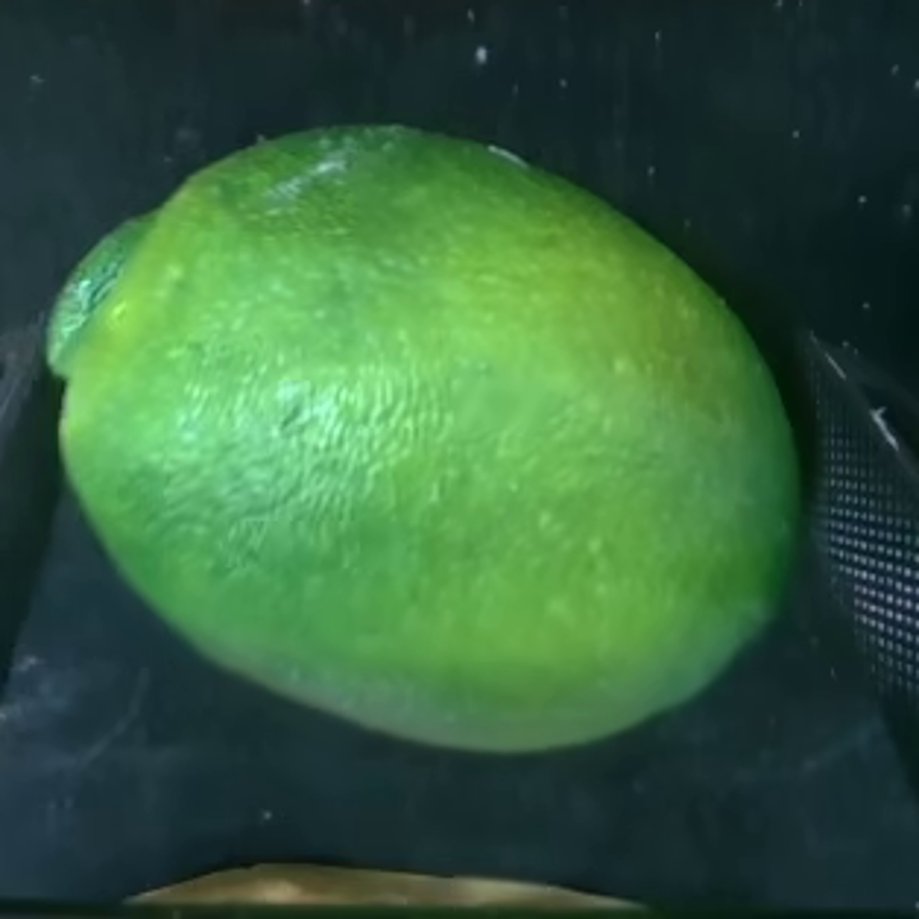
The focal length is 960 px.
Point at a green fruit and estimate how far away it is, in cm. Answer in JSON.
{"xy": [428, 452], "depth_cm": 8.2}
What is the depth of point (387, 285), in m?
0.086
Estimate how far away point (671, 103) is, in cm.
12.2
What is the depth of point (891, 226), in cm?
12.6
